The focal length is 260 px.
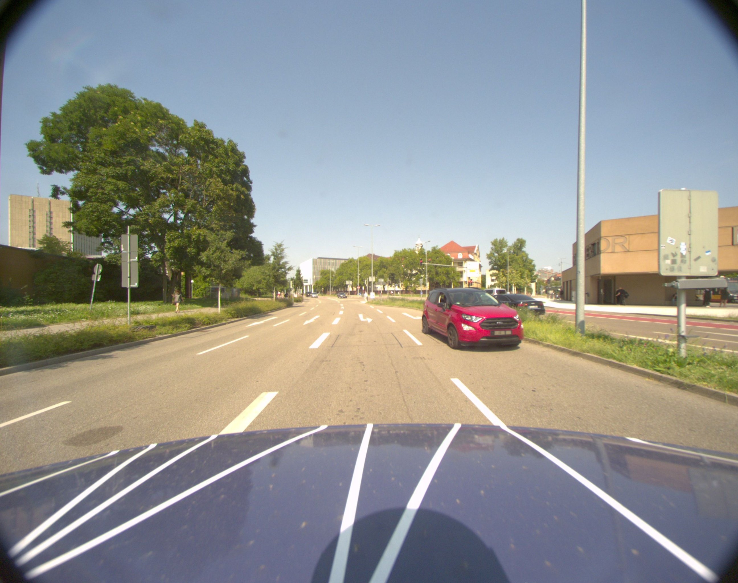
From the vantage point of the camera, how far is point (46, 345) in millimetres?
6630

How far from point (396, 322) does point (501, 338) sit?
7844 mm

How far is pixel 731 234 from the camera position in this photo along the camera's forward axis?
19135mm

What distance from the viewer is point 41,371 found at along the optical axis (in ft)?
19.7

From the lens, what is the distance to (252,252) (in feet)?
92.5

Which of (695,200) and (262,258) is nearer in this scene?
(695,200)

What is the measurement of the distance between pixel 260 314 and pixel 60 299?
19.3 metres

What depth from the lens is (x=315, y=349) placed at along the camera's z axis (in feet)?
25.4

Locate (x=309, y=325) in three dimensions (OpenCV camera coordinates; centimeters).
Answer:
(-323, 163, 1379)

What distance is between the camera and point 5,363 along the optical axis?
5630mm

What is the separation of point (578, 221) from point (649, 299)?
1034 inches

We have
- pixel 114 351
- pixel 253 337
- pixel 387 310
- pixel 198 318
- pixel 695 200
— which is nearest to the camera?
pixel 695 200

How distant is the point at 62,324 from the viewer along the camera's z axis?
12.3 m

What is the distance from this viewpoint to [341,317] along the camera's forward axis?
57.4 ft

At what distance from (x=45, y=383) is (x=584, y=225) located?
13.0 metres

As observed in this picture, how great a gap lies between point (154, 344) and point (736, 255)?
3622cm

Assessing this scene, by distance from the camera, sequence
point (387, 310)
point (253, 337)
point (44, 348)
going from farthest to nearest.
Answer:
point (387, 310) → point (253, 337) → point (44, 348)

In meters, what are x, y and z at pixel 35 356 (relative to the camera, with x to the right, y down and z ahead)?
(-8.00, 1.49, 6.19)

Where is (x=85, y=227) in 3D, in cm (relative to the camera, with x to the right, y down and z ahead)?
(-2284, -534, 2076)

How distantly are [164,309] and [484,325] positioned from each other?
2379cm

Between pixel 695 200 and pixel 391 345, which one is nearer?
pixel 695 200

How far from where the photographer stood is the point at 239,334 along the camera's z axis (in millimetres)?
11366

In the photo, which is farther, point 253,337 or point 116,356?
point 253,337
